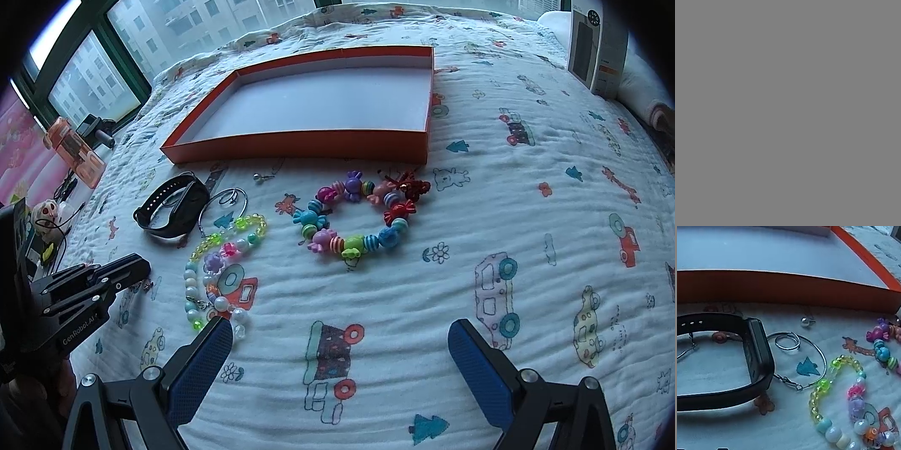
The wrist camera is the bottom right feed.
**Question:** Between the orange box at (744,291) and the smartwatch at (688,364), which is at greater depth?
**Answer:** orange box

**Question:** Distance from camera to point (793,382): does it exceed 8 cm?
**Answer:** yes

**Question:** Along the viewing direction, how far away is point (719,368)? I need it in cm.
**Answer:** 16.1

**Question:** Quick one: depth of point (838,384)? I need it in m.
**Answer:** 0.183

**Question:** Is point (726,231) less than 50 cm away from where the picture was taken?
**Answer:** yes

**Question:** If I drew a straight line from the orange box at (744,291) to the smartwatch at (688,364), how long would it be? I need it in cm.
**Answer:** 8.0

